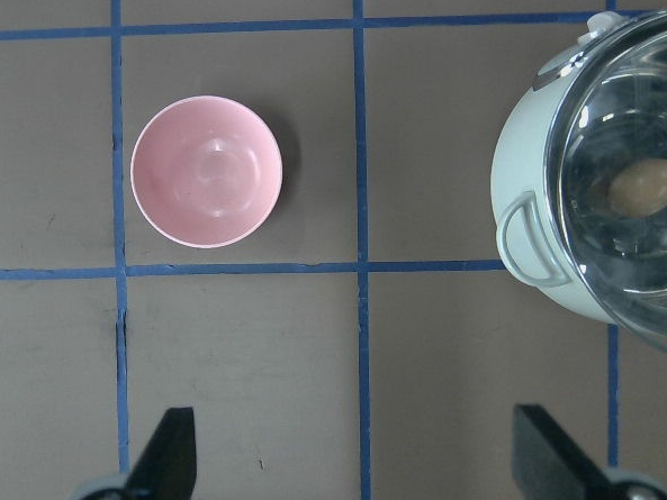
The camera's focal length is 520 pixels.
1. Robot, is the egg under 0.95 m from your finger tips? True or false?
true
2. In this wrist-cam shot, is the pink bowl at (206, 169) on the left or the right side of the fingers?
left
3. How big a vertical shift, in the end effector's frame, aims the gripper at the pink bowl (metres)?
0.082 up
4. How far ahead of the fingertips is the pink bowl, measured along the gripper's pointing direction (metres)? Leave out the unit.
0.358
